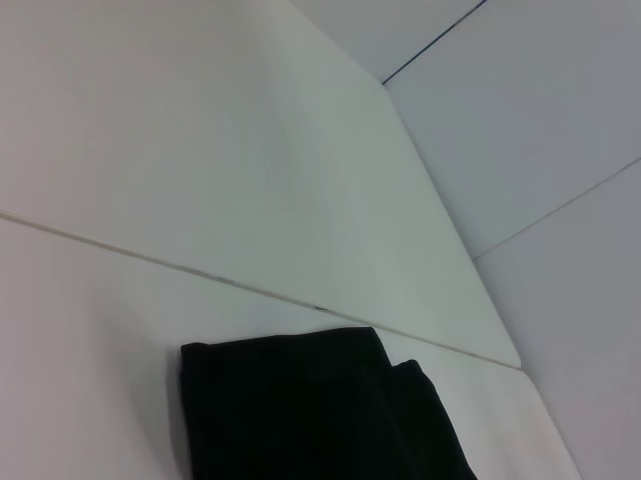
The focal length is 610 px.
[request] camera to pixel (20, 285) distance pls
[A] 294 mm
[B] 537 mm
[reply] A
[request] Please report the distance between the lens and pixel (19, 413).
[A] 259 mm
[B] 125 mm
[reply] A
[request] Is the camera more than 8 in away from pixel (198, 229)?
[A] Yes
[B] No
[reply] A
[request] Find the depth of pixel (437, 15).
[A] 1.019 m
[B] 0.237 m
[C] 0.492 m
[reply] A
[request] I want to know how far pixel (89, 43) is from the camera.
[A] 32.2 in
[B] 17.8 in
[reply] B
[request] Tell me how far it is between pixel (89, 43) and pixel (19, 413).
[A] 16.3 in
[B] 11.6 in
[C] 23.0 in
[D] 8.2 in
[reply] B
